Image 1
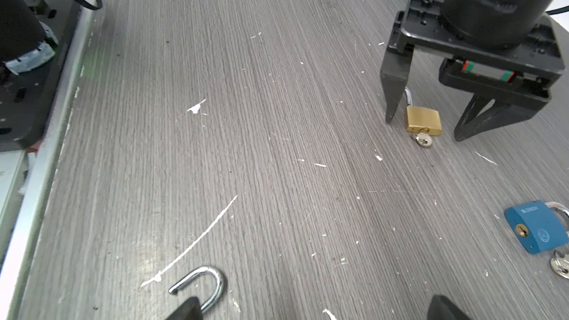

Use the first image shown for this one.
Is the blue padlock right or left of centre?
right
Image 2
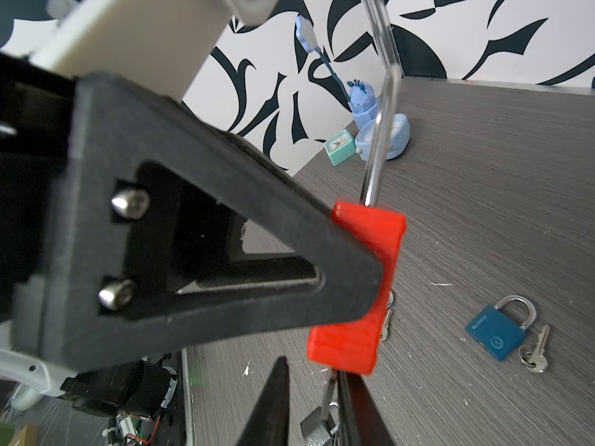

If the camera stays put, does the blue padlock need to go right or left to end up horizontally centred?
left
